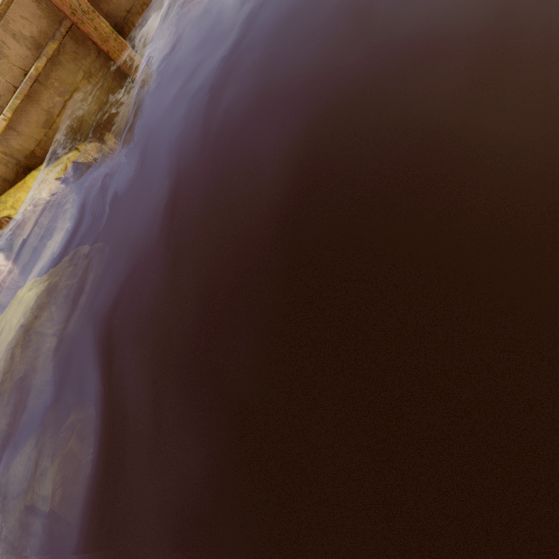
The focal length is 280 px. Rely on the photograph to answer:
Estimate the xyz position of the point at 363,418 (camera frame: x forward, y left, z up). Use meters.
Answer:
(1.75, -0.53, -0.87)

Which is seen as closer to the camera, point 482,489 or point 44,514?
point 482,489

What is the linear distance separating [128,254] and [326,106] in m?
3.39

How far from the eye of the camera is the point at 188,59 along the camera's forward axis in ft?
19.9

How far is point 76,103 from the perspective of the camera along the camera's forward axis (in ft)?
18.4

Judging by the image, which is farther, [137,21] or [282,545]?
[137,21]

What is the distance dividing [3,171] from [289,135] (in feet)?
20.2

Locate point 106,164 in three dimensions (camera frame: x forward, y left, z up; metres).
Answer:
(5.82, 3.61, 2.39)

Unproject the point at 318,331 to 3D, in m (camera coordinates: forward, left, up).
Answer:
(2.13, -0.30, -0.40)

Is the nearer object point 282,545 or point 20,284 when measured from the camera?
point 282,545

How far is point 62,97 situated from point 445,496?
7.99m

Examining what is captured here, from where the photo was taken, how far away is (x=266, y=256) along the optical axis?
106 inches

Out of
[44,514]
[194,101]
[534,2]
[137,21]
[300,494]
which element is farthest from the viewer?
[137,21]

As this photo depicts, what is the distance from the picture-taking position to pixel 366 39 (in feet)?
9.98

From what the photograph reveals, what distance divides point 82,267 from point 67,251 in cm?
230

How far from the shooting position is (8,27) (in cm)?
465

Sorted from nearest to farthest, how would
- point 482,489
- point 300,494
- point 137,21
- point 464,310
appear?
point 482,489 → point 464,310 → point 300,494 → point 137,21

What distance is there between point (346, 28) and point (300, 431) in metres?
4.31

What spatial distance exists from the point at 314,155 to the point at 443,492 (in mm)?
2775

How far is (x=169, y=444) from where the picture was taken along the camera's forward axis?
254 centimetres

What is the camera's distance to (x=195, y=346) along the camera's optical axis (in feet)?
9.20

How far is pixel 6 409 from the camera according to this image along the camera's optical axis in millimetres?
3762

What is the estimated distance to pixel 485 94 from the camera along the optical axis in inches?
81.6
